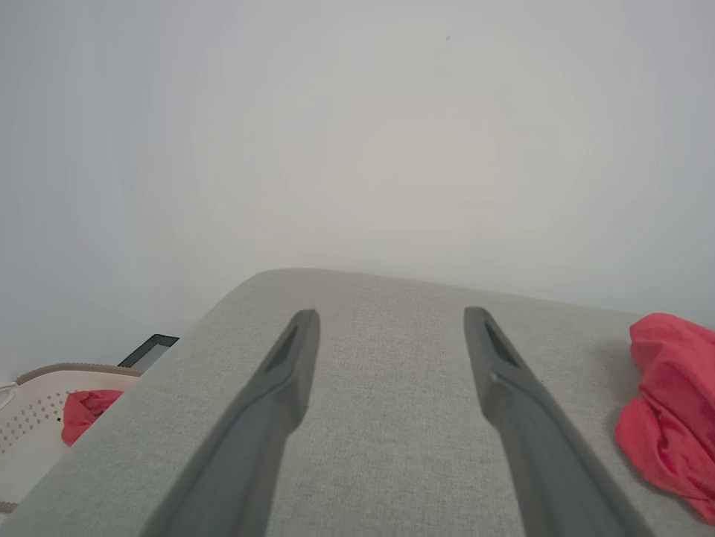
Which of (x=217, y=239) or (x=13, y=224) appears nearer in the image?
(x=13, y=224)

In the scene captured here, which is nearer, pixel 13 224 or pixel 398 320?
pixel 398 320

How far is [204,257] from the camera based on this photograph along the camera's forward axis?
2.585 ft

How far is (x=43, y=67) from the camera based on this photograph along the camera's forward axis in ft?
1.850

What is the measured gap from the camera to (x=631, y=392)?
1.015 feet

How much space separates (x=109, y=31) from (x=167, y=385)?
0.599 m

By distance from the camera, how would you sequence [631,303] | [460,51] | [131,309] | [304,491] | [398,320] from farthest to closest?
1. [131,309]
2. [631,303]
3. [460,51]
4. [398,320]
5. [304,491]

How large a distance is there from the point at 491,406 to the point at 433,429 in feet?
0.778

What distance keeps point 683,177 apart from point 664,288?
222 millimetres

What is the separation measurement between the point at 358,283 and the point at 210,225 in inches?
15.78

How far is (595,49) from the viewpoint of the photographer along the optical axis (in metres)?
0.495

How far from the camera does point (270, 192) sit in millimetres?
693

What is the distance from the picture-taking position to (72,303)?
700 millimetres

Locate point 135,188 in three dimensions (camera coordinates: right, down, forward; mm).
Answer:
(-426, -155, 736)

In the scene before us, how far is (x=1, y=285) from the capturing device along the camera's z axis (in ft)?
1.864

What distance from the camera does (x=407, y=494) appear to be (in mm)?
253

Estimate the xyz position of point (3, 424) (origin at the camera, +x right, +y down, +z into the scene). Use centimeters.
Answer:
(-53.0, 23.4, 57.8)

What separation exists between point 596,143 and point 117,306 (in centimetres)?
96.7

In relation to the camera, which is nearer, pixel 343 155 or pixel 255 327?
pixel 255 327

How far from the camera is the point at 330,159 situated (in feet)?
2.116

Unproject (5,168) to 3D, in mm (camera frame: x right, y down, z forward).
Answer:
(-498, -141, 540)

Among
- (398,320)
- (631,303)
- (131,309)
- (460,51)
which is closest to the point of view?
(398,320)

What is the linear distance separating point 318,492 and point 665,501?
9.68 inches
